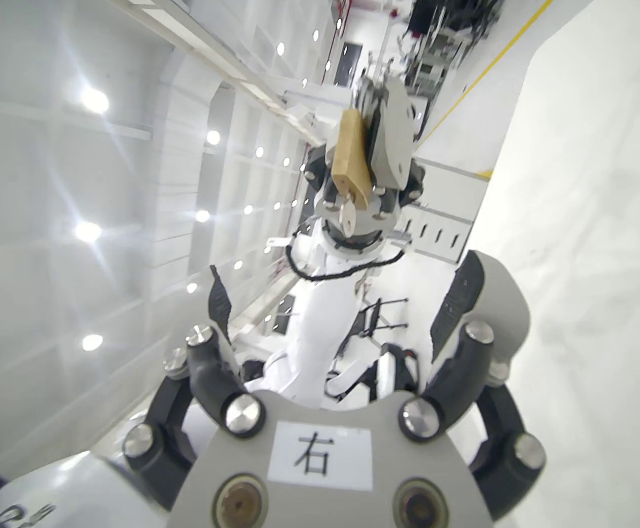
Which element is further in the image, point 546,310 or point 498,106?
point 498,106

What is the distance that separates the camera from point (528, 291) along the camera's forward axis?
290 mm

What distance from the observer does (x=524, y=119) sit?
0.37m

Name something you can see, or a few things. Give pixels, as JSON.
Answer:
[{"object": "key", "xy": [348, 215]}, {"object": "black cable", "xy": [323, 277]}]

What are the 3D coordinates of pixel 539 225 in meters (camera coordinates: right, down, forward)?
(0.286, -0.050, 0.295)

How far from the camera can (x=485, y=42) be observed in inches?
113.31

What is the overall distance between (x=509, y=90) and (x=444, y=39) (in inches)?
107.02

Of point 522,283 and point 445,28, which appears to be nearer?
point 522,283

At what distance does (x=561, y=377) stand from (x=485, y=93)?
3541 millimetres

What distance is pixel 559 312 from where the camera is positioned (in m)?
0.23

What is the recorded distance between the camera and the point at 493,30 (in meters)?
2.60

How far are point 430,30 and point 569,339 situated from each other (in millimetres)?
5141

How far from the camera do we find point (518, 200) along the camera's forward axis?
351 mm

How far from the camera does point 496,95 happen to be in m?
2.20

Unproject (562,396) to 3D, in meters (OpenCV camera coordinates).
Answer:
(0.224, 0.124, 0.207)

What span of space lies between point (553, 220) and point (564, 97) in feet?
0.59

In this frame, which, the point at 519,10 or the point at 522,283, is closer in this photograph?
the point at 522,283

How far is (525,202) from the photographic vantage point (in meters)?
0.33
